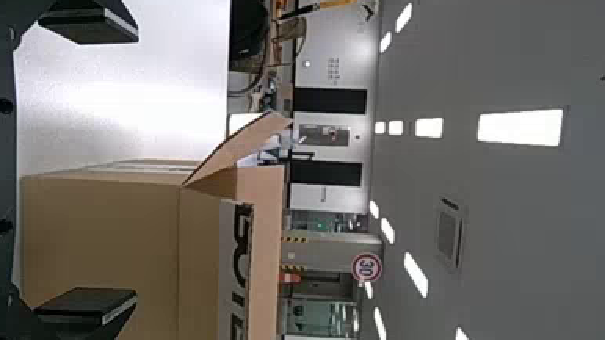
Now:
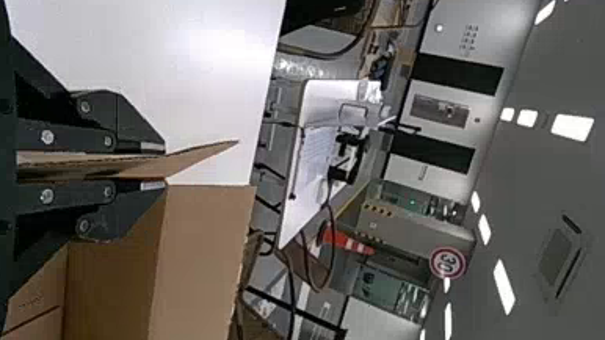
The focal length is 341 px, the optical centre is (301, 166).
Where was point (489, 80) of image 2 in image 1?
[358, 102]
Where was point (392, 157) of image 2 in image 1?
[293, 186]
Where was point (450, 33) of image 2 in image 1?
[317, 67]
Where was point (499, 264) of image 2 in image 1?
[407, 256]
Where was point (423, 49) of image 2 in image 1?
[298, 83]
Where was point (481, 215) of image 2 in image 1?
[382, 219]
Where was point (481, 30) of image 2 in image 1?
[341, 61]
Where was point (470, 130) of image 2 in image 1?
[354, 147]
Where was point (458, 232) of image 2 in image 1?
[367, 239]
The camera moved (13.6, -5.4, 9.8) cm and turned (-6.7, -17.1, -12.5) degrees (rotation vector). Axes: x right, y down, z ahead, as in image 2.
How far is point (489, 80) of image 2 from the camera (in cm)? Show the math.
Same point in image 1: (358, 102)
Lens distortion: small
Without the rotation = (358, 102) rotated by (6.7, 17.1, 12.5) degrees = (494, 78)
Parallax in x = 494 - 489 = 5 px, too small to triangulate
Estimated depth: about 871.1 cm
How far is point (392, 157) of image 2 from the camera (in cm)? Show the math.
Same point in image 1: (293, 186)
Lens distortion: small
Without the rotation = (293, 186) rotated by (6.7, 17.1, 12.5) degrees = (397, 155)
Parallax in x = 397 - 392 = 5 px, too small to triangulate
Estimated depth: about 968.7 cm
